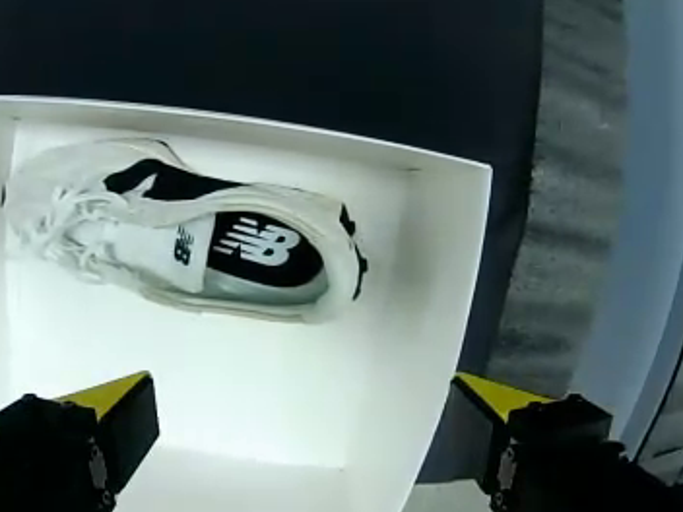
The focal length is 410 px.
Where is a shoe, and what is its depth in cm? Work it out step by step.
Position in the image: (121, 214)
Edges: (162, 303), (202, 175)
Apparent size = sqrt((202 - 162)^2 + (303 - 175)^2) = 134 px
Actual size: about 8.7 cm
Depth = focal length * actual size / apparent size = 410 * 8.7 / 134 = 26.6 cm
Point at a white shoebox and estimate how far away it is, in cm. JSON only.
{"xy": [280, 468], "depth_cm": 35.0}
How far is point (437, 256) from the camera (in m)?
0.244
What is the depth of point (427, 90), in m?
0.322
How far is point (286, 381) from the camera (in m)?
0.345
